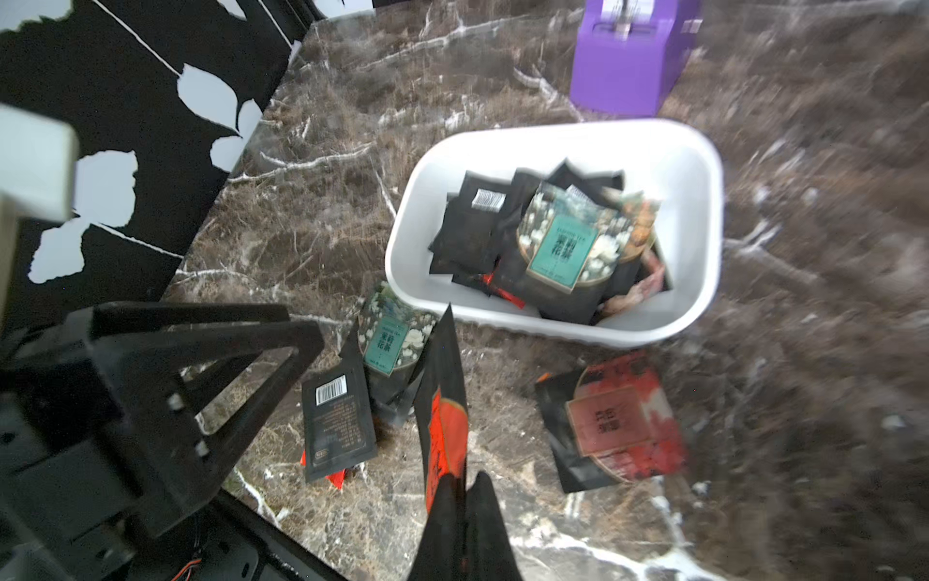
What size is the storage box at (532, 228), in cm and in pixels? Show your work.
Real size: about 24.4 cm
Edge pixels: (395, 223), (722, 236)
Size in pixels = sqrt((722 - 395)^2 + (236 - 223)^2) = 327 px
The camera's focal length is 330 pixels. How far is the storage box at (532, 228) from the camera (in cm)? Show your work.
Distance = focal length * real size / size in pixels = 330 * 24.4 / 327 = 24.6 cm
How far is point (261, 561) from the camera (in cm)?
29.3
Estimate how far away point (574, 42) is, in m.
0.391
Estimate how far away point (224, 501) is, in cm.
33.2
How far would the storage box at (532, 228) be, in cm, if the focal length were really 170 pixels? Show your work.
Distance = focal length * real size / size in pixels = 170 * 24.4 / 327 = 12.7 cm
